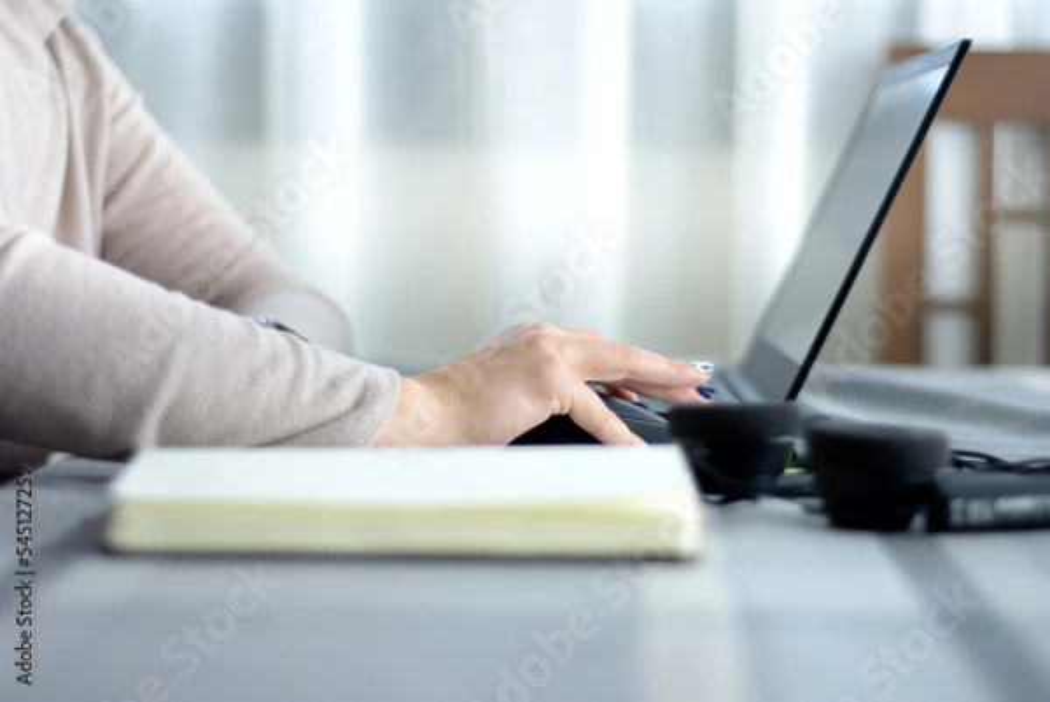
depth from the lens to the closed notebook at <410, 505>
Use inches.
26.3 in
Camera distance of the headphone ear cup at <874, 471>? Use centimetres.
72.2 cm
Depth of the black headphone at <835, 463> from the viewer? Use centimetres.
72.5 cm
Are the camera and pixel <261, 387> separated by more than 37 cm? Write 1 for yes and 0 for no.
1
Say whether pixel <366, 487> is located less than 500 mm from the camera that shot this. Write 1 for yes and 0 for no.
0
